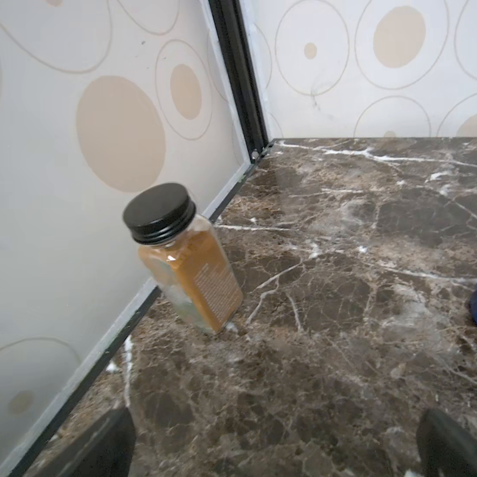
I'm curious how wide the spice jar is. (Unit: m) 0.051 m
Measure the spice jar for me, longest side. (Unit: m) 0.107 m
